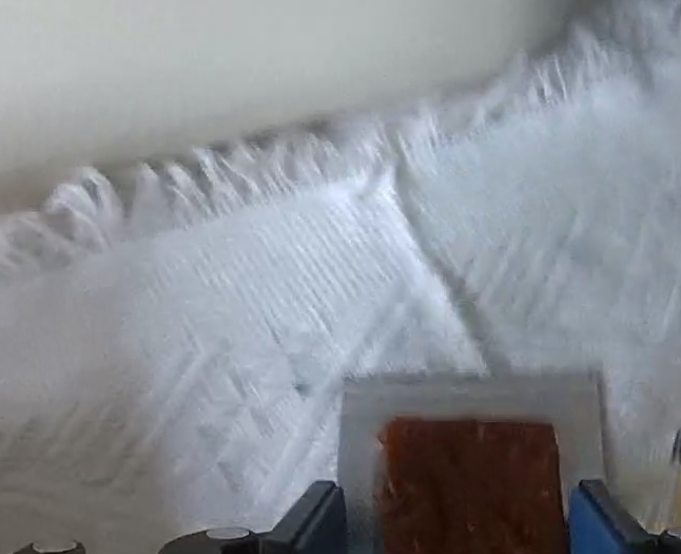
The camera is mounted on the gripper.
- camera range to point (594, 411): 0.176m
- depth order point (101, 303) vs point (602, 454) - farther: point (101, 303)
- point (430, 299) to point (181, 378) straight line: 0.065m
